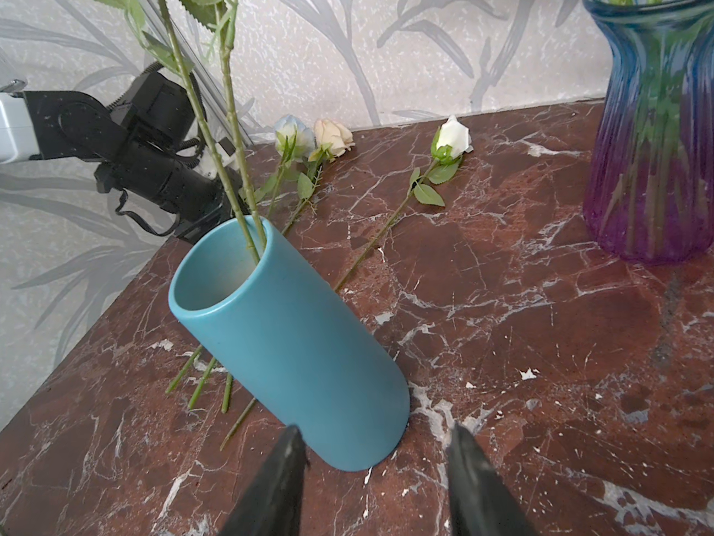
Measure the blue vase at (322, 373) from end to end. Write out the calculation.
True span ≈ 22.0 cm
Edges: (197, 243), (394, 447)
Apparent span = √((394 − 197)² + (447 − 243)²) = 284 px
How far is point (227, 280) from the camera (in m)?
0.252
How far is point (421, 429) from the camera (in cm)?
32.5
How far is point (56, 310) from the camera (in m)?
0.667
